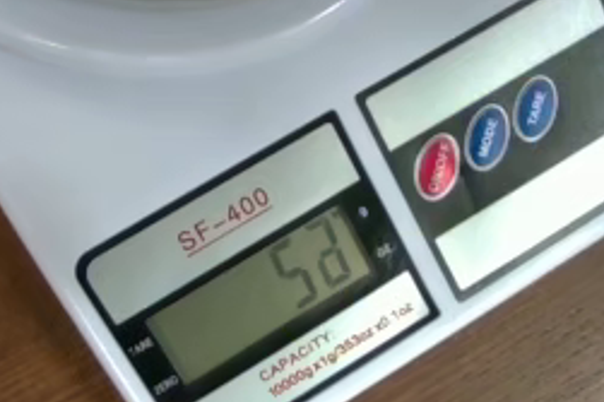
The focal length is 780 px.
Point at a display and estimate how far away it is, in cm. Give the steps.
Pixel: (309, 265)
Opposite edges: (166, 352), (357, 239)
Apparent span = √((357 − 166)² + (352 − 239)²) = 222 px
Real span ≈ 5.1 cm
Distance from the camera = focal length × real span ÷ apparent span = 780 × 5.1 ÷ 222 = 17.9 cm
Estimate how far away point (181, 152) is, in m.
0.170
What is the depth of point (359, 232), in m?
0.182
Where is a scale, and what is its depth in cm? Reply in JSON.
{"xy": [297, 157], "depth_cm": 17.6}
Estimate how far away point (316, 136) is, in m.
0.177
